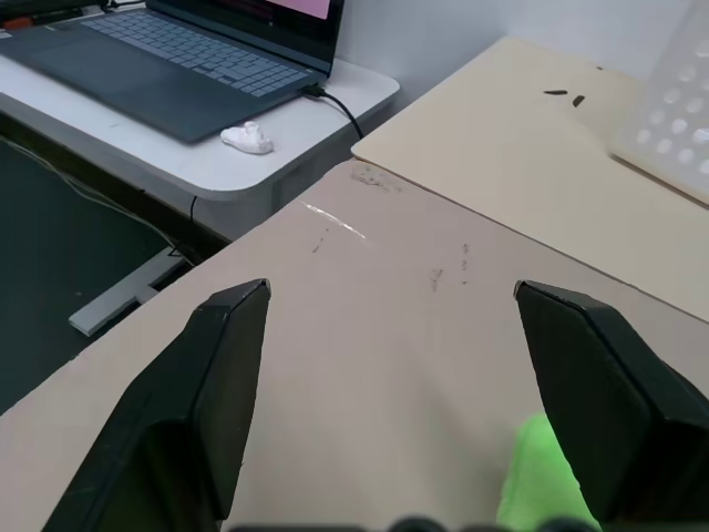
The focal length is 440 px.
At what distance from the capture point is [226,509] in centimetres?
7.2

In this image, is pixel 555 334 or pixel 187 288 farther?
pixel 187 288

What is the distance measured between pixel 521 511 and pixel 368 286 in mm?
106

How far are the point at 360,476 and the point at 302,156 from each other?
0.346 meters

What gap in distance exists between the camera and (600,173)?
319 millimetres

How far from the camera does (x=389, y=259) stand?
214mm

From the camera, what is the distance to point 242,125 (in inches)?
17.28

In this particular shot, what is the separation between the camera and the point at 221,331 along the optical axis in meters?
0.073

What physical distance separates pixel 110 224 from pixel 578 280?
3.666 ft

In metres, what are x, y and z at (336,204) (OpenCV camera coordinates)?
(-0.009, -0.035, 0.238)

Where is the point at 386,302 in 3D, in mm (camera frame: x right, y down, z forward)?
(14, 15, 193)

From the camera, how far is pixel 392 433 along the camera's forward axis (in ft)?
0.493

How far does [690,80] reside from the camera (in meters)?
0.280

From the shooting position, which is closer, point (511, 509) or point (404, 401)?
point (511, 509)

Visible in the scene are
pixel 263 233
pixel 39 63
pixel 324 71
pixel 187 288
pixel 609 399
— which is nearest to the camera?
pixel 609 399

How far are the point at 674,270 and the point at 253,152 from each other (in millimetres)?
338

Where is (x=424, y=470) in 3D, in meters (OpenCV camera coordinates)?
(0.023, 0.066, 0.143)

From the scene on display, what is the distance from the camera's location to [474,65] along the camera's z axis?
0.435 meters

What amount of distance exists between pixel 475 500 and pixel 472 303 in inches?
3.50

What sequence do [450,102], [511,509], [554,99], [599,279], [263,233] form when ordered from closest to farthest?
[511,509] → [263,233] → [599,279] → [450,102] → [554,99]

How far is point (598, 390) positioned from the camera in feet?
0.229

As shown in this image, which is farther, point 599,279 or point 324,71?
point 324,71

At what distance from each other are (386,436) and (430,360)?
0.039 metres
